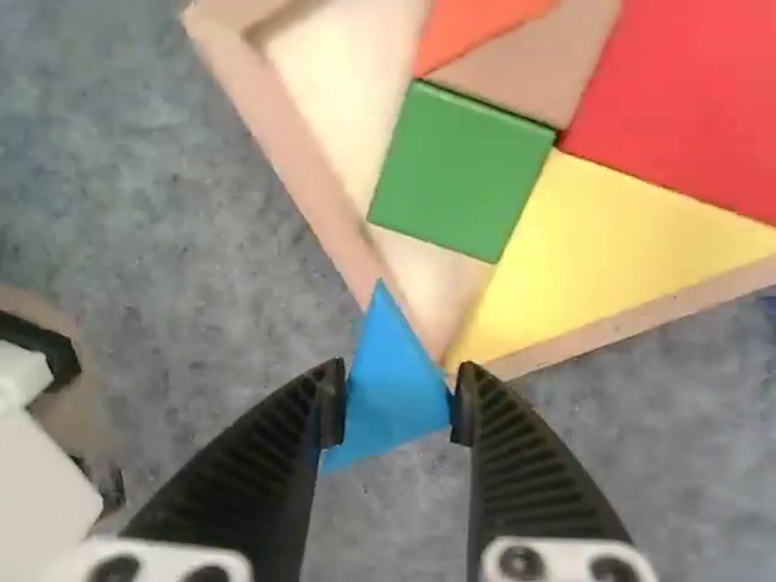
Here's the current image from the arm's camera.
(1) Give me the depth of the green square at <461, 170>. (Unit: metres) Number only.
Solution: 0.128
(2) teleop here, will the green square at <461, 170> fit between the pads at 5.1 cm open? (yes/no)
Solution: yes
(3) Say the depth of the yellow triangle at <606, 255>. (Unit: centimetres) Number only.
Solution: 13.9
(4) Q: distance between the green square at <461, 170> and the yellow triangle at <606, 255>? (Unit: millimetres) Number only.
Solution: 44
